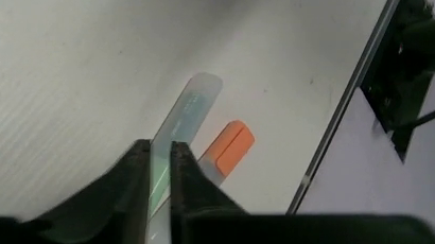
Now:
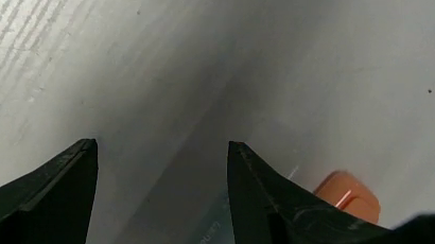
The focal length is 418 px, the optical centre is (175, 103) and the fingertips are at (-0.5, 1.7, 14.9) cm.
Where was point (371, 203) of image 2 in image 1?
[251, 134]
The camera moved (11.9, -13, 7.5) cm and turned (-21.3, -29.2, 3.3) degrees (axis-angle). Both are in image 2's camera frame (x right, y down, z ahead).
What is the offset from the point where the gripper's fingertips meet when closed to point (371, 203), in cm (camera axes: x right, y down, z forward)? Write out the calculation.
Match in image 1: (251, 134)
Lens distortion: small
With the camera's turn undone = (251, 134) rotated by (21.3, 29.2, -3.3) degrees = (532, -58)
Shift in y = -58 - 203 = -261 px
Pixels from centre = -58 - 103 = -161 px
Depth = (focal length * move down - pixels from centre * move ahead) / shift = (418 * (-13) - (-161) * 7.5) / (-261) = (-5434 - (-1207.5)) / (-261) = -4226.5 / (-261) = 16.2 cm
Right of the camera = (x - centre x) * depth / focal length = (371 - 175) * 16.2 / 418 = 7.6 cm
Down from the camera = (y - centre y) * depth / focal length = (203 - 103) * 16.2 / 418 = 3.9 cm
From the fingertips = (right, down, depth) - fingertips = (7.6, 3.9, 16.2) - (-0.5, 1.7, 14.9) = (8.1, 2.2, 1.3) cm
Would closing now pinch that exact spot? no
